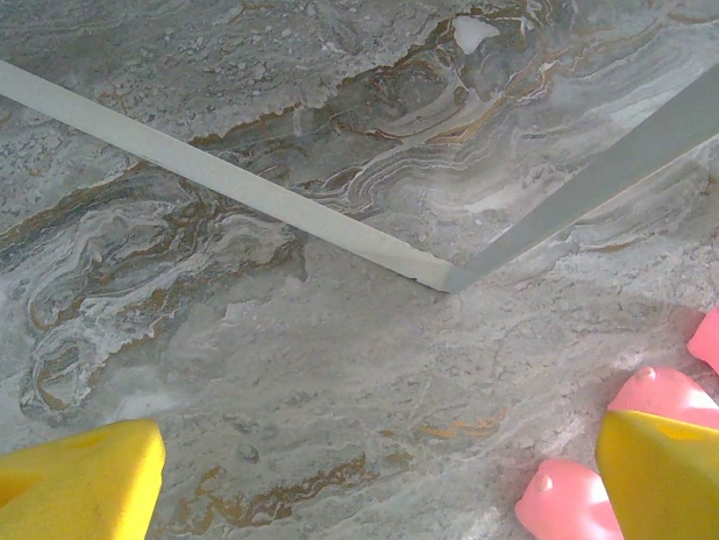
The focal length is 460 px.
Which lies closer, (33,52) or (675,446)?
(675,446)

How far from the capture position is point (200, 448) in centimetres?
15.3

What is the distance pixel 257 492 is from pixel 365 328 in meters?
0.07

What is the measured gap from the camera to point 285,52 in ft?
0.62

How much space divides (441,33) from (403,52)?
2.1 centimetres

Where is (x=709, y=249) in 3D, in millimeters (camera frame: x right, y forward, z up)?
(153, 194, 9)

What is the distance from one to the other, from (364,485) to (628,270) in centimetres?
13.7

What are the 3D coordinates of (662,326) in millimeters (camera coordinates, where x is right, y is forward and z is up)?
(125, 183, -23)

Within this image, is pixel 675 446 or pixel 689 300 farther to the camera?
pixel 689 300

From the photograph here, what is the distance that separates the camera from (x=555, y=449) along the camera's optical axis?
0.17 metres

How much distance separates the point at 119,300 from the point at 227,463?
0.07 m

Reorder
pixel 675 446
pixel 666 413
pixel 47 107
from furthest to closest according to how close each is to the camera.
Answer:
pixel 47 107
pixel 666 413
pixel 675 446

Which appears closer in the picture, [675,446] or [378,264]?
[675,446]

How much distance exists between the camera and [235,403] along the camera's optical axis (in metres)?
0.16

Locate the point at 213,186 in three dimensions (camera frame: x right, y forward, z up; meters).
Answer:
(-0.055, 0.173, 0.031)

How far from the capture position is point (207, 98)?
0.591 feet

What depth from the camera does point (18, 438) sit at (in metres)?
0.15

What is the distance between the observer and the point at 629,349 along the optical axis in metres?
0.18

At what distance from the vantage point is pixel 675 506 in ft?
0.23

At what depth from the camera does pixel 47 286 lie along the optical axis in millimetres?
158

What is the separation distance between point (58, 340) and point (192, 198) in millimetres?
66

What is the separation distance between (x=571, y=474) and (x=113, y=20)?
238 millimetres

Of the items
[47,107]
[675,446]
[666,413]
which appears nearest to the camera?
[675,446]
